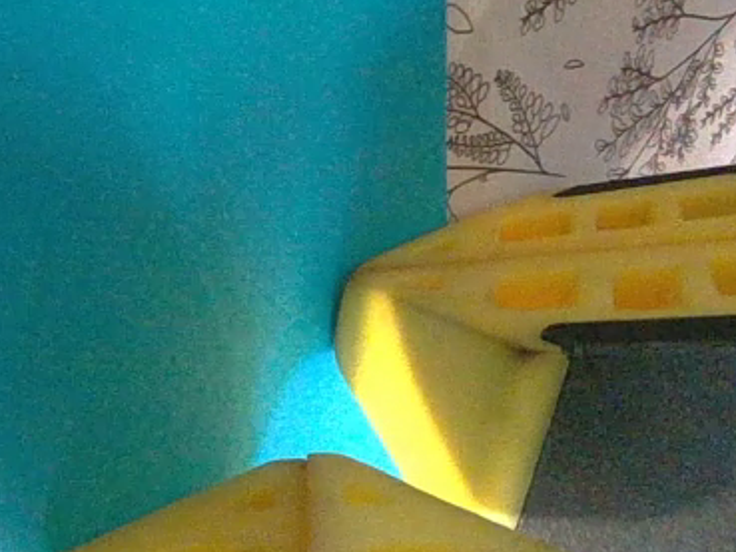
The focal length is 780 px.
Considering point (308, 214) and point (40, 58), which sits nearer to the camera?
point (40, 58)

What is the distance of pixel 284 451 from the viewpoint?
120 mm

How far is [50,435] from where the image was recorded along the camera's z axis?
9.3 cm

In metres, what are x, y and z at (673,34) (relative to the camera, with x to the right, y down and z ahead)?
(0.056, -0.044, 0.144)

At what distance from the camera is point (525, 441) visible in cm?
8.8

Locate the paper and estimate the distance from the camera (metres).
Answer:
[48,132], 0.078 metres

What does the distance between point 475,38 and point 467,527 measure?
0.227 ft

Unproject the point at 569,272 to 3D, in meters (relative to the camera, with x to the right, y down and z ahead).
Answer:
(0.025, -0.001, 0.099)

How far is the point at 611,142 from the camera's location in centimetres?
14.4

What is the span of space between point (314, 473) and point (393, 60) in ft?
0.18

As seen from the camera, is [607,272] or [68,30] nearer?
[68,30]

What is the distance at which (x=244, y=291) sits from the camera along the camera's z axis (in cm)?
10.3

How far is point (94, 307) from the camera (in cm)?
9.0

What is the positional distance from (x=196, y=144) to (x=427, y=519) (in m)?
0.05

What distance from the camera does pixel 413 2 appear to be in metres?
0.10

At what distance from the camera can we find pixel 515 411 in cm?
8.7
